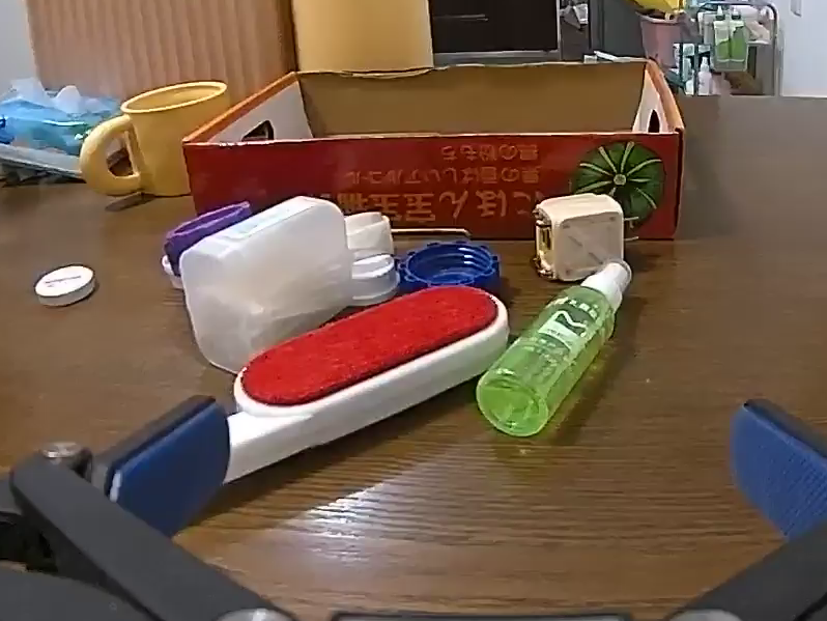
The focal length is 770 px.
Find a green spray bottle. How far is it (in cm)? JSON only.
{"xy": [560, 351], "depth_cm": 31.9}
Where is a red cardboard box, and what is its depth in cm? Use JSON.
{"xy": [430, 180], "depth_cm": 47.8}
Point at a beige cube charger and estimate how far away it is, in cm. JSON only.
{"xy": [577, 237], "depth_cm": 42.5}
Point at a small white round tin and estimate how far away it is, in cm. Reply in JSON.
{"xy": [64, 286], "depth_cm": 44.2}
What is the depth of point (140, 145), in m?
0.595
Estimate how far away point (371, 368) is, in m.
0.312
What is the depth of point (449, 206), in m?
0.485
